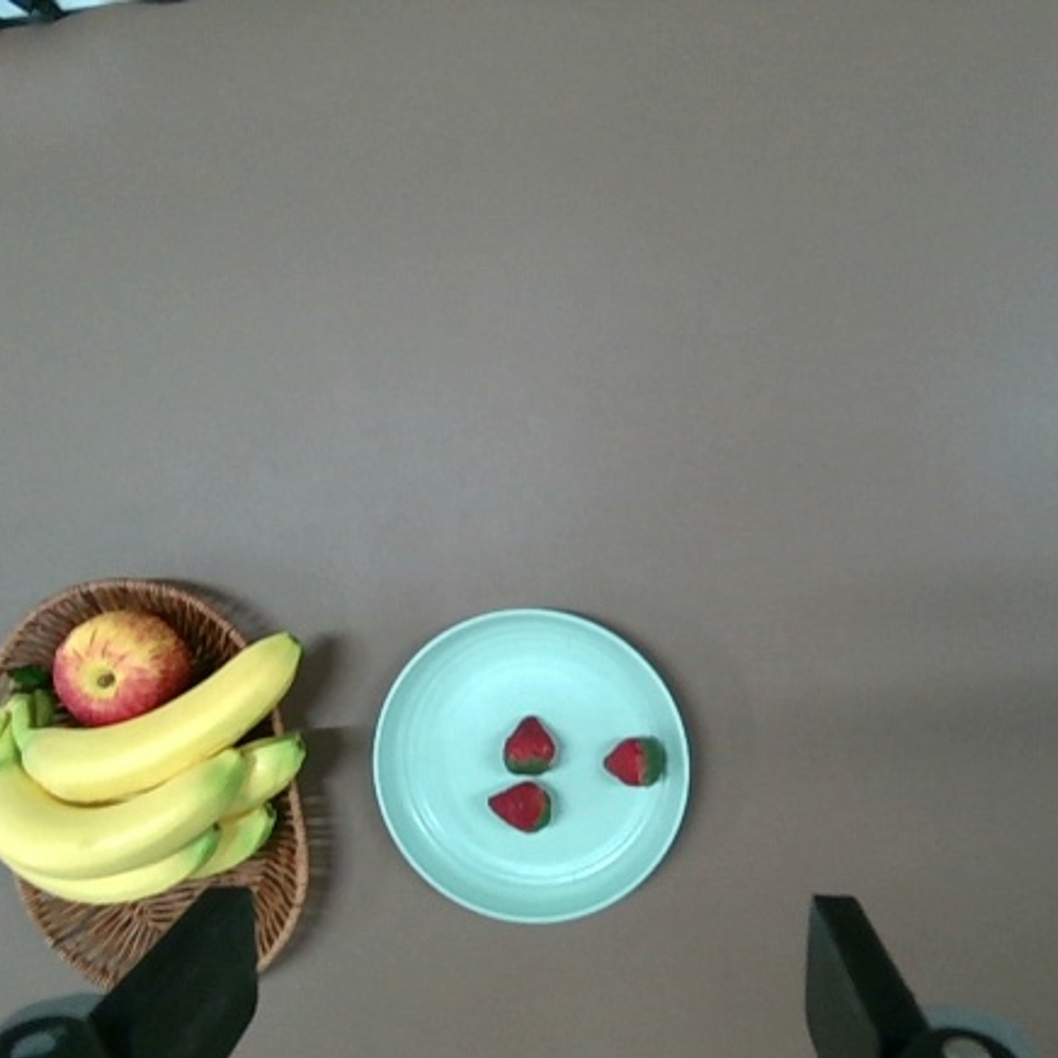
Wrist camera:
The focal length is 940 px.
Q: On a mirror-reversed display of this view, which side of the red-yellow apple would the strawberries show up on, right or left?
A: left
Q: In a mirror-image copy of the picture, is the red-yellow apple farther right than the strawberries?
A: yes
